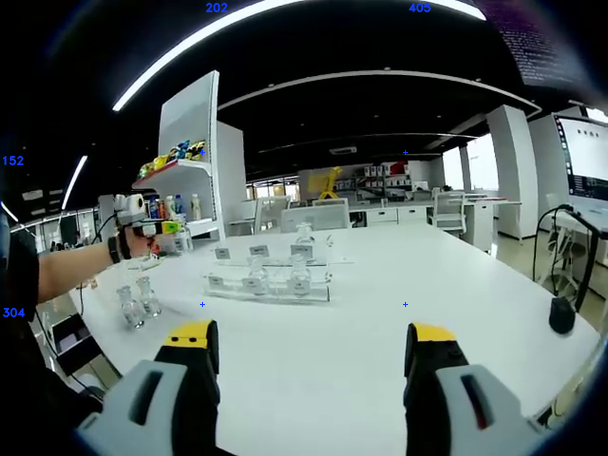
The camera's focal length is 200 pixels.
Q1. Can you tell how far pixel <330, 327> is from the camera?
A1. 31 cm

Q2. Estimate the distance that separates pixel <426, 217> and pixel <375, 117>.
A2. 286 cm

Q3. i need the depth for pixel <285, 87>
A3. 255 cm

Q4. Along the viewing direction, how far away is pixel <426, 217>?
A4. 238 cm

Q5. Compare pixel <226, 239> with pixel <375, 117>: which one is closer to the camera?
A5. Pixel <226, 239>

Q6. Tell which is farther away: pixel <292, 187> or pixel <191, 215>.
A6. Pixel <292, 187>

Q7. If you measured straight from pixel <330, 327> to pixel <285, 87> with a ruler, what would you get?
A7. 331 cm

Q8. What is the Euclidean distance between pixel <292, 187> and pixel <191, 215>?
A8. 480 cm

